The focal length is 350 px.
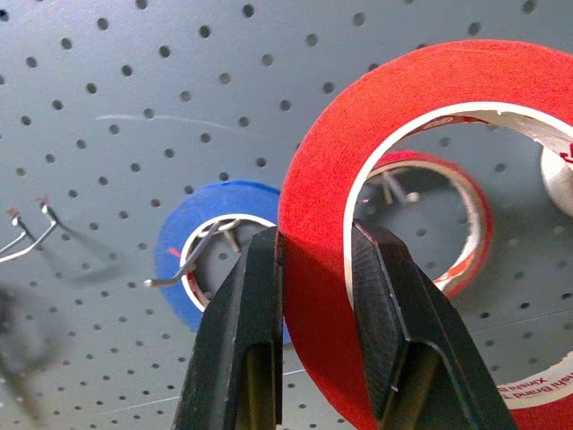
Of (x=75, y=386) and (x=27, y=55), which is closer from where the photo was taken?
(x=27, y=55)

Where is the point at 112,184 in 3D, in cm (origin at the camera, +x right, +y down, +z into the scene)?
(-10.3, -1.8, 21.2)

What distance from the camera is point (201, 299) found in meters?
0.228

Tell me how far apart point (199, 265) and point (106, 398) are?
170 mm

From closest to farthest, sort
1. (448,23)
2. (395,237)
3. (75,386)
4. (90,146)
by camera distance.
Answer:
1. (395,237)
2. (448,23)
3. (90,146)
4. (75,386)

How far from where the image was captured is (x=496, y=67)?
0.088 metres

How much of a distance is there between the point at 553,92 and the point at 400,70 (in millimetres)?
38

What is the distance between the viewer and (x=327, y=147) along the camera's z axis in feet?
0.301

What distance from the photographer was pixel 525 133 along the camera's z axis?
99 millimetres

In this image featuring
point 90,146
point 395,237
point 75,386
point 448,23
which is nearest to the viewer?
point 395,237

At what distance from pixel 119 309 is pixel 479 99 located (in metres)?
0.252

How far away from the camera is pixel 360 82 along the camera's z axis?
9.1 centimetres

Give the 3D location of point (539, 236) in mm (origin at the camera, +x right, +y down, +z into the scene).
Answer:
(149, 13, 202)

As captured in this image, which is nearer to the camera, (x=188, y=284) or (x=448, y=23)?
(x=448, y=23)

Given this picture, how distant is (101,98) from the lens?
0.194m

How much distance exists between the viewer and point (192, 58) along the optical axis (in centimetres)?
18.3

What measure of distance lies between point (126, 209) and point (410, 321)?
7.74 inches

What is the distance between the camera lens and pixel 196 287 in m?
0.225

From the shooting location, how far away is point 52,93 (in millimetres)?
195

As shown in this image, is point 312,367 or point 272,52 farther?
point 272,52

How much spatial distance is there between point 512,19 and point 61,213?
27.3 cm

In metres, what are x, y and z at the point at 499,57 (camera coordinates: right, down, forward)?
(0.055, -0.039, 0.088)

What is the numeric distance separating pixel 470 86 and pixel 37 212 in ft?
0.810
